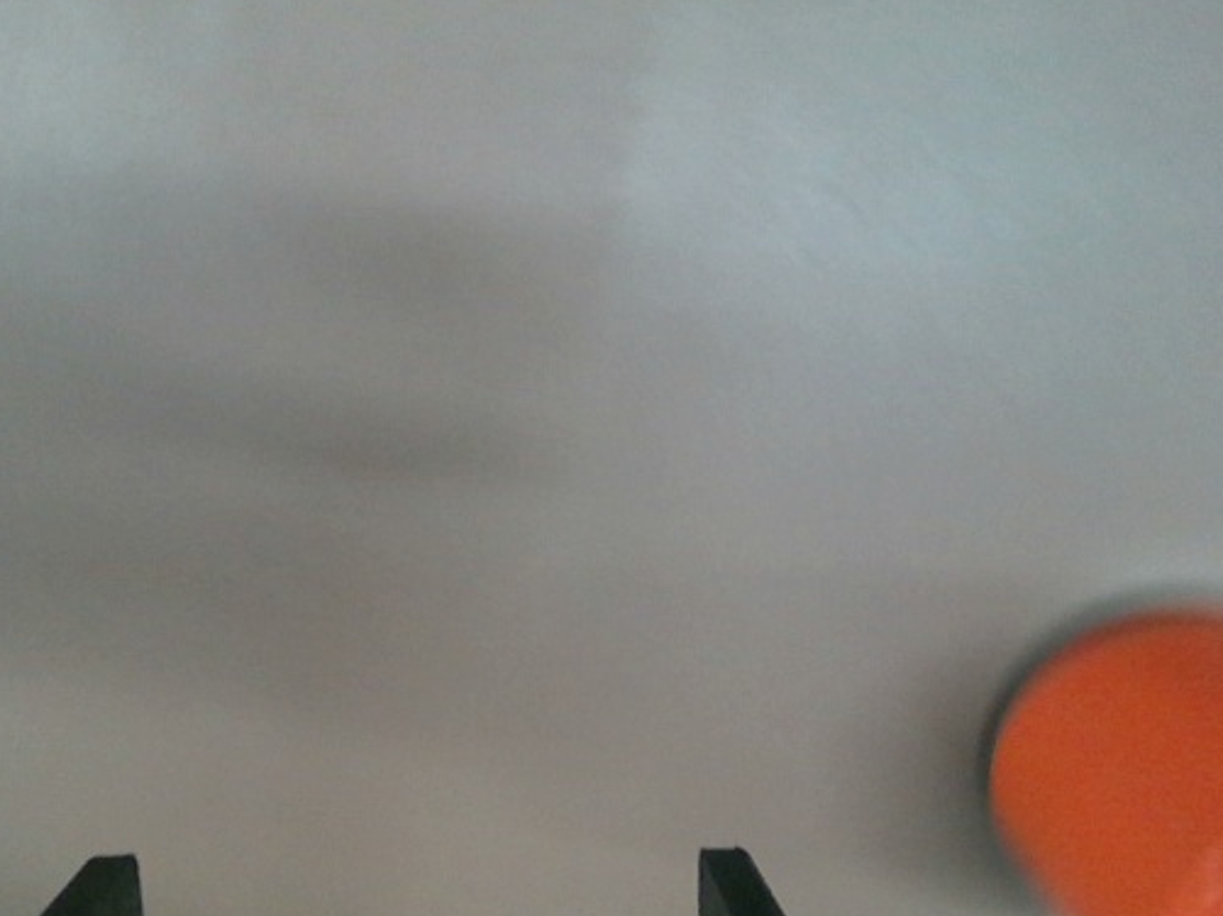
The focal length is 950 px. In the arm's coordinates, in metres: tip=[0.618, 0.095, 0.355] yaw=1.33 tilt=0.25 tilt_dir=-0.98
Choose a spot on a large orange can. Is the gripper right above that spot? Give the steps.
Large orange can: pixel (1126, 736)
Spot straight below the gripper: (571, 433)
Gap right in the picture ≈ 0.255 m
Gap up in the picture ≈ -0.111 m
Picture right, in the arm's axes = (cos(yaw), sin(yaw)) = (cos(1.33), sin(1.33)) = (0.238, 0.971)
Picture up, in the arm's axes = (-sin(yaw), cos(yaw)) = (-0.971, 0.238)
Move = gap right × picture right + gap up × picture up = 0.255 × (0.238, 0.971) + (-0.111) × (-0.971, 0.238) = (0.168, 0.221) m
New position = tip + move = (0.618, 0.095) + (0.168, 0.221) = (0.786, 0.316) m
Length of the move = √(0.168² + 0.221²) = 0.278 m
Lined up (within 0.02 m)? 0.278 ≥ 0.02, so no
